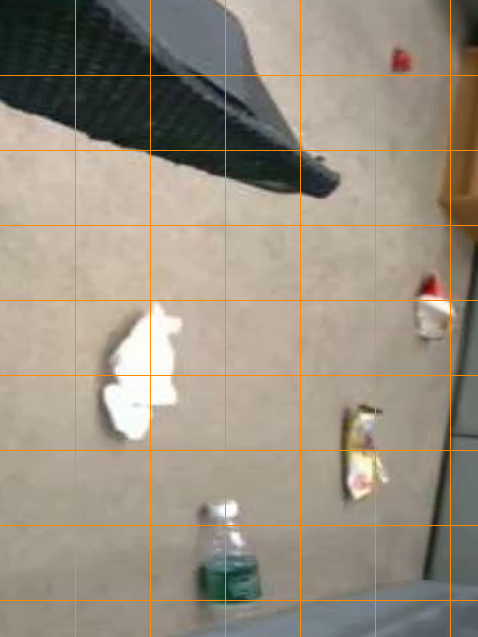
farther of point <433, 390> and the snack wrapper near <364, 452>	point <433, 390>
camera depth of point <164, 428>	0.80 metres
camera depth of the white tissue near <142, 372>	0.75 metres
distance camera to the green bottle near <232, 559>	0.85 metres
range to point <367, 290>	1.27 metres
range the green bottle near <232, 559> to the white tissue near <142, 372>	0.29 metres
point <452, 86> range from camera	1.60 metres
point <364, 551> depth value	1.30 metres
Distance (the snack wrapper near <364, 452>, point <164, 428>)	0.52 metres
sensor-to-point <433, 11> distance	1.49 metres
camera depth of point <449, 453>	1.71 metres
